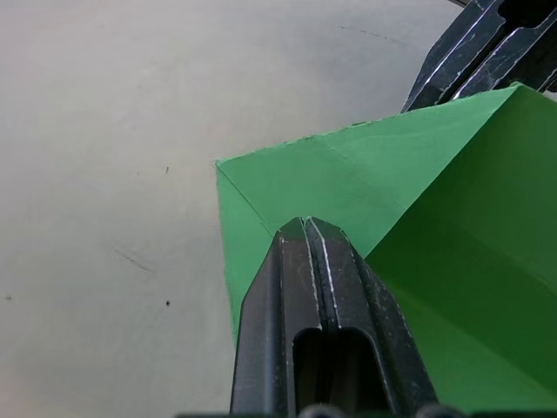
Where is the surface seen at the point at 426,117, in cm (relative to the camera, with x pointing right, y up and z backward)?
(4.2, 2.6, -9.7)

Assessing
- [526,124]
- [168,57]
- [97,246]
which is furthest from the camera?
[168,57]

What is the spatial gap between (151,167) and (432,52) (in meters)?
0.106

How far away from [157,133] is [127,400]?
9.5 cm

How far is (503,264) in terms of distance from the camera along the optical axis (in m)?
0.094

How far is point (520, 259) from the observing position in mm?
94

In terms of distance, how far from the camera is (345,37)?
0.171m

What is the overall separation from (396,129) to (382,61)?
81mm

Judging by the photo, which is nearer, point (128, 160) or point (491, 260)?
point (491, 260)

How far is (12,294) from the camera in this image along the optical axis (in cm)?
10.8

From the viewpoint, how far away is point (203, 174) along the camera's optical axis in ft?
0.430

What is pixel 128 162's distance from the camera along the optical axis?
0.131 meters

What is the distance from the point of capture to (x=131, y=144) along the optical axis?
135mm

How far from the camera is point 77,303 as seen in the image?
0.354 feet

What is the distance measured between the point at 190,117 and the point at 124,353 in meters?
0.091

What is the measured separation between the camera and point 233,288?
11.3 cm

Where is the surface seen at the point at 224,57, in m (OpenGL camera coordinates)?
(-0.025, 0.070, -0.159)

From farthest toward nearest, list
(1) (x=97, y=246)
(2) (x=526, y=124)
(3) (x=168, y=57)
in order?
(3) (x=168, y=57) → (1) (x=97, y=246) → (2) (x=526, y=124)

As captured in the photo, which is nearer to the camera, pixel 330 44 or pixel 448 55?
pixel 448 55

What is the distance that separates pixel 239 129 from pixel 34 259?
8.7 cm

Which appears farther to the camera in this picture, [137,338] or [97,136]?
[97,136]

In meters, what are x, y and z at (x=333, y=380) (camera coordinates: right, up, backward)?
(0.010, -0.031, -0.062)

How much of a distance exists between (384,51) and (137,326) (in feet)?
0.529
